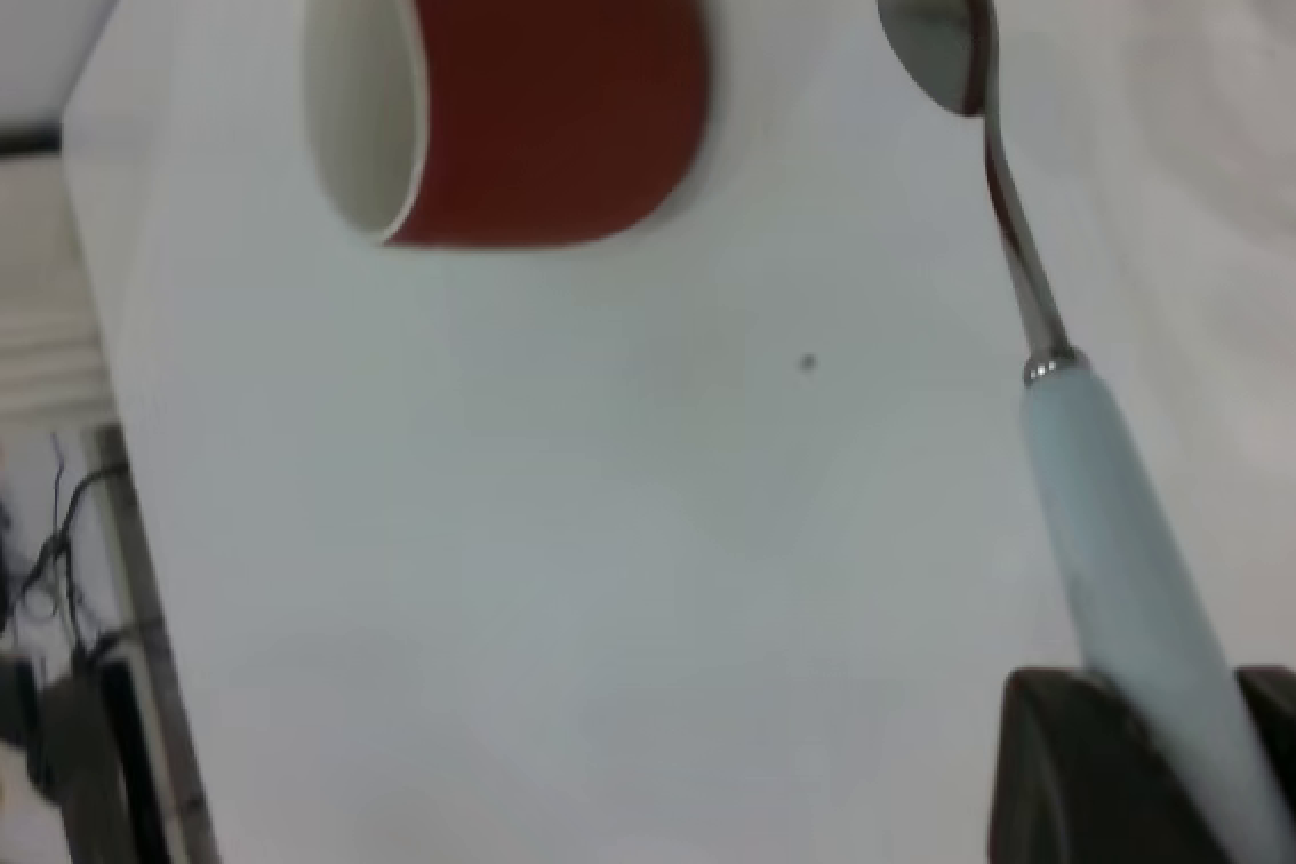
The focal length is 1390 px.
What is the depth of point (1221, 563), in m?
0.27
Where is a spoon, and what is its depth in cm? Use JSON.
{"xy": [1148, 641], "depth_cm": 11.7}
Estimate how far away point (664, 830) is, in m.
0.46
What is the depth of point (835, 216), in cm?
34.5
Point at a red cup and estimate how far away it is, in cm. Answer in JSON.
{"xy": [508, 53], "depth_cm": 33.4}
